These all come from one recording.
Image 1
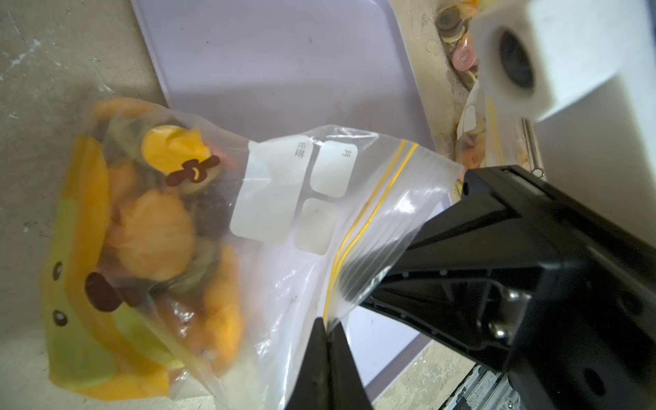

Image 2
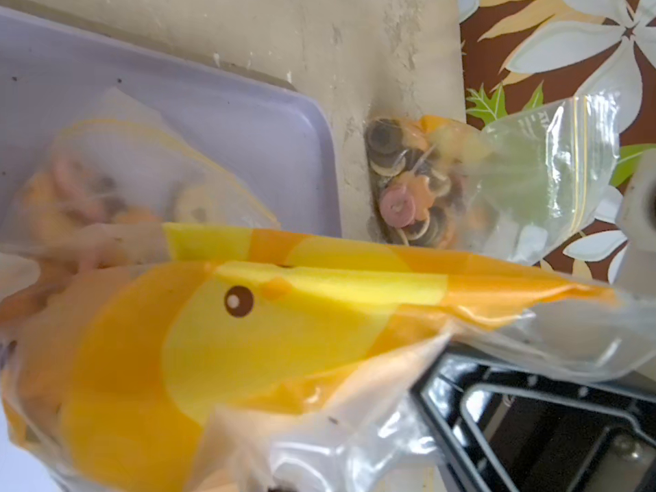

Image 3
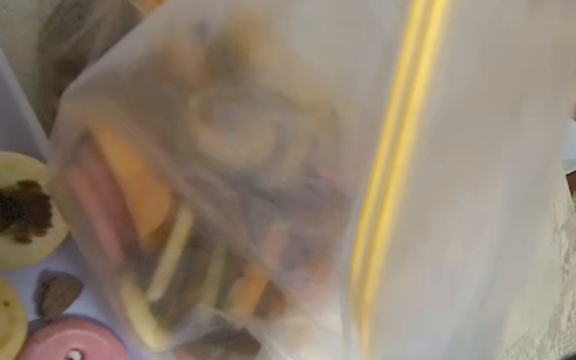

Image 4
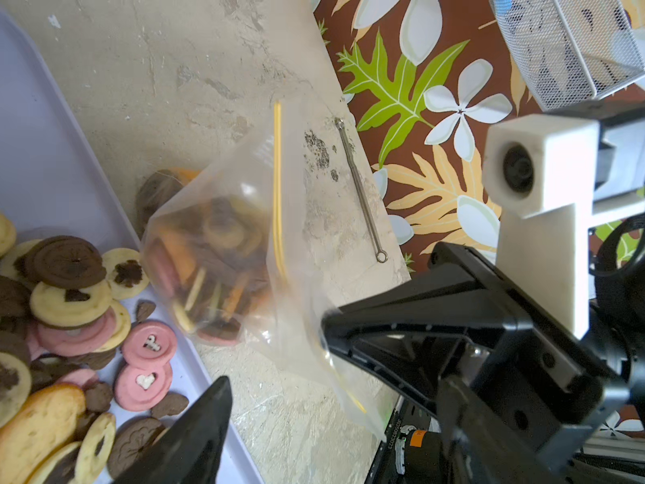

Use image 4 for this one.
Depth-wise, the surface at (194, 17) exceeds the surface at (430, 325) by 17.3 cm.
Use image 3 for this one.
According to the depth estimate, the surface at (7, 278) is 16.5 cm from the camera.
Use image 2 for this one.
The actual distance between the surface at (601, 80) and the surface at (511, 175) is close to 36.8 cm.
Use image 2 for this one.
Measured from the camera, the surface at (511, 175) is 38.3 cm away.
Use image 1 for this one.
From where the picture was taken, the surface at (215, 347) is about 11.1 cm away.
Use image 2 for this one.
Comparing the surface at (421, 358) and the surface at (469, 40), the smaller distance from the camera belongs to the surface at (421, 358).
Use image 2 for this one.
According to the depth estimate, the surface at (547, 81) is 68.4 cm from the camera.
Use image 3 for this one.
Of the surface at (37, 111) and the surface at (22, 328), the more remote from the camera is the surface at (37, 111).
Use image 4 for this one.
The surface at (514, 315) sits 11.1 cm from the camera.
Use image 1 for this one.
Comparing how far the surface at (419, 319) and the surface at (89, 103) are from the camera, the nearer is the surface at (419, 319).
